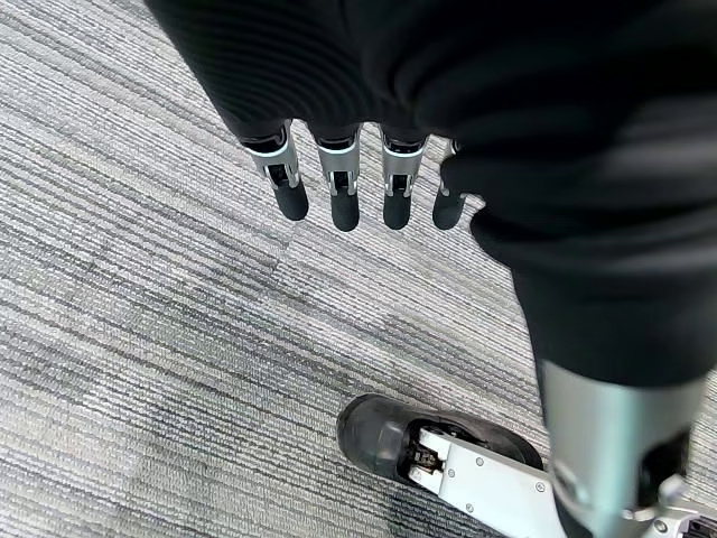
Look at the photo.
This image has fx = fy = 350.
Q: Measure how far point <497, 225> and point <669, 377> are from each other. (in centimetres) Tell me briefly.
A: Best guess: 3.9 cm.
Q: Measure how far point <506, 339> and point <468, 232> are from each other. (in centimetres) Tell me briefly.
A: Best guess: 14.5 cm.
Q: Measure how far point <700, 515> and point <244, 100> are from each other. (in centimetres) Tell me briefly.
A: Best guess: 29.6 cm.
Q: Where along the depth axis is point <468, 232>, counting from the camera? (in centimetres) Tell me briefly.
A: It's about 45.6 cm away.
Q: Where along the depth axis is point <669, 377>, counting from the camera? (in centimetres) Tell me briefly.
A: I'd say 6.1 cm.
